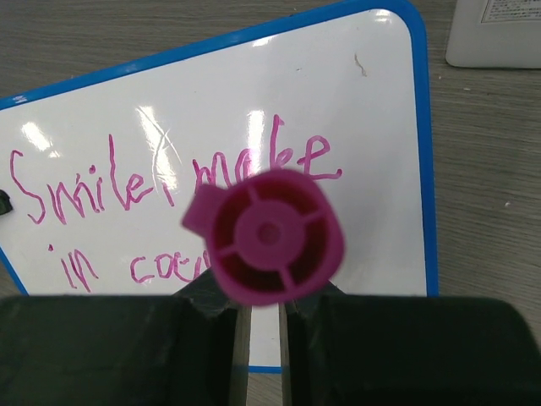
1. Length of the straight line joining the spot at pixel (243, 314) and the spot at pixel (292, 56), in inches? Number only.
4.4
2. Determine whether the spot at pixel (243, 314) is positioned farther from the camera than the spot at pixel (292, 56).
nope
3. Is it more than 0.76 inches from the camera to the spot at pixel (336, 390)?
yep
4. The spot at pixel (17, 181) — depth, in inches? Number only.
8.3
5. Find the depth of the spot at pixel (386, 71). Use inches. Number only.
5.5
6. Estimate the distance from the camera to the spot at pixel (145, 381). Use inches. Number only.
1.2
